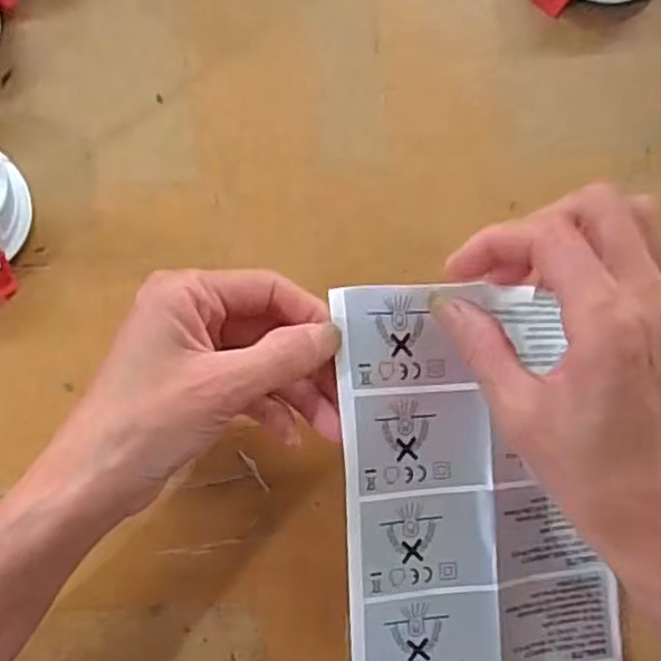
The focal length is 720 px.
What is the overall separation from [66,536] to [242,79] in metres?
0.237

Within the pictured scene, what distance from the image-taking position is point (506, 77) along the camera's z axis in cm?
39.0

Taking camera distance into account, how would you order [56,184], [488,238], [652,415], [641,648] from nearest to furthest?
[652,415] < [488,238] < [641,648] < [56,184]

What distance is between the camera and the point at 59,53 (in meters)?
0.377

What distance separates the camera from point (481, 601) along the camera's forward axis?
0.289m

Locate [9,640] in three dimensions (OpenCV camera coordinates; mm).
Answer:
(-122, 117, 253)

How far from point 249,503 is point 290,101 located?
0.193 metres

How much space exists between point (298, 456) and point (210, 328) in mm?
82

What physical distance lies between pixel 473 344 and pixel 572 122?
0.162 m

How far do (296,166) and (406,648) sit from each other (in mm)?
228

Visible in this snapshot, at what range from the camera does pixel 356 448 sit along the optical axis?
0.932 feet

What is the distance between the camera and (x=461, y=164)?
0.378 metres

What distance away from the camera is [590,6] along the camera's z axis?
401 mm

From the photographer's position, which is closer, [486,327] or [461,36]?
[486,327]

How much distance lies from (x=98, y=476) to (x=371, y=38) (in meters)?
0.258

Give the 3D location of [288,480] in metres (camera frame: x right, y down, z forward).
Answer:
(-0.019, 0.070, 0.326)

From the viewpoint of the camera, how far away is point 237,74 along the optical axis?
0.378 meters

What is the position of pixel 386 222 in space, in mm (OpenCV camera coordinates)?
(27, -48, 366)

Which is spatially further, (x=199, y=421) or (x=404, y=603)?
(x=404, y=603)

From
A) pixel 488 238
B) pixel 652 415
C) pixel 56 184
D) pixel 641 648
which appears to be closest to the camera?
pixel 652 415

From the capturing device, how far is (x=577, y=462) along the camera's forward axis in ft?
0.826

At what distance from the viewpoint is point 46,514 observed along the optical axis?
234 millimetres

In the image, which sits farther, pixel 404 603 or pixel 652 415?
pixel 404 603
